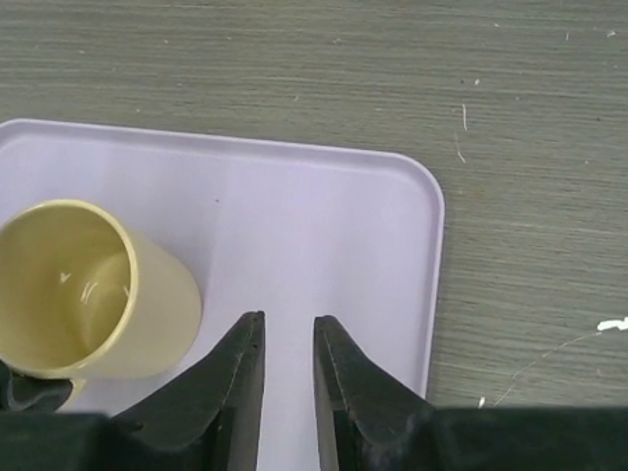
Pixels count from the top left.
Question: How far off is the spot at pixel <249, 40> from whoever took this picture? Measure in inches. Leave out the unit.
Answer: 14.5

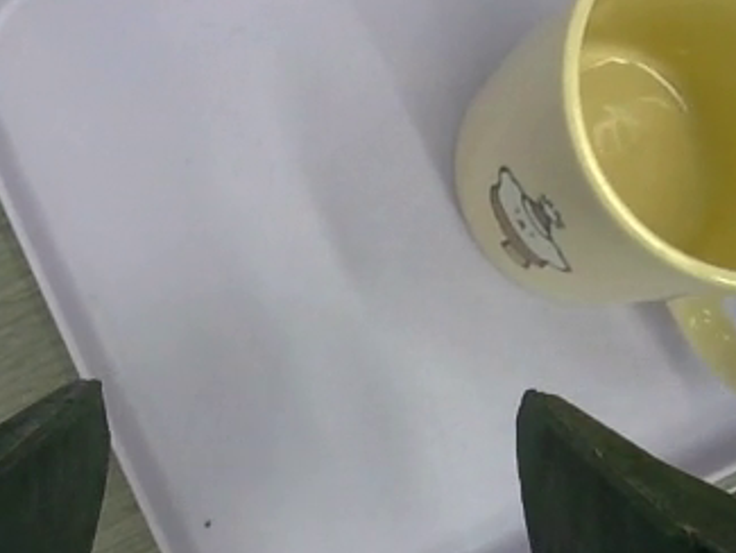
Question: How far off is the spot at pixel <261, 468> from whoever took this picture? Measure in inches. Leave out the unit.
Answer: 9.9

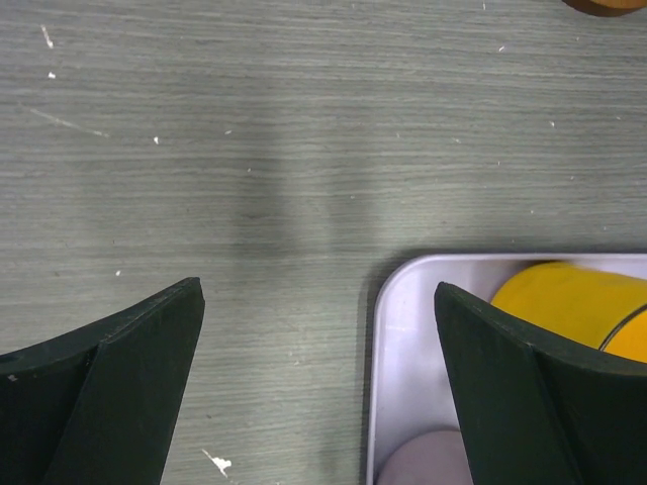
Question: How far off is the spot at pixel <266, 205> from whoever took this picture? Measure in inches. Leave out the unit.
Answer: 8.5

